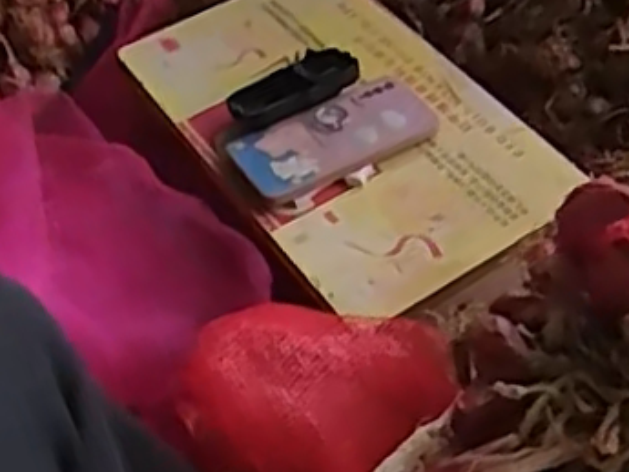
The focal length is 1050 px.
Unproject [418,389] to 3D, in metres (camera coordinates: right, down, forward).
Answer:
(0.069, 0.101, 0.690)

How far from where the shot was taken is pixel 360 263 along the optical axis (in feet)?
2.58

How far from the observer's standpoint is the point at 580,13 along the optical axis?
3.491 feet

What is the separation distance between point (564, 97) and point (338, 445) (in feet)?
1.63

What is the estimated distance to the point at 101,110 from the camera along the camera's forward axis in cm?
97.5

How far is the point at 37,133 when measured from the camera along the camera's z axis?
0.86 metres

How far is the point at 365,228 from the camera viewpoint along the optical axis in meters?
0.80

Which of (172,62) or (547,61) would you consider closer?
(172,62)

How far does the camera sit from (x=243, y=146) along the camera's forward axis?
83.8 cm

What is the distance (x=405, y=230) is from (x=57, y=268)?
27.4 cm

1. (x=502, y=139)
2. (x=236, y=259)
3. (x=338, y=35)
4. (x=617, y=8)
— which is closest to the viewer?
(x=236, y=259)

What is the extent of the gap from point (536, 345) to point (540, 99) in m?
0.60

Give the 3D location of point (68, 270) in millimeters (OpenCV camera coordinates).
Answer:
(-192, 27, 819)

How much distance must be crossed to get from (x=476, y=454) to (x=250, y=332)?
0.25 metres

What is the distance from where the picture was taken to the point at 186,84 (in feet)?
3.01

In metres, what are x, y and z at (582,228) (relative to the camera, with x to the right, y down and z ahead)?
(0.111, -0.003, 0.432)

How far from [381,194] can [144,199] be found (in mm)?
184

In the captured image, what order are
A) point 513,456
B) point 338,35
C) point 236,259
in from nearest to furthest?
point 513,456 < point 236,259 < point 338,35

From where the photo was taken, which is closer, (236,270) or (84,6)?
(236,270)

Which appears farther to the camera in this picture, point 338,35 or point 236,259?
point 338,35

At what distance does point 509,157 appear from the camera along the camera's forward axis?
0.85m

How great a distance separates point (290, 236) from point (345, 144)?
0.302ft

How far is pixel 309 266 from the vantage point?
0.78m
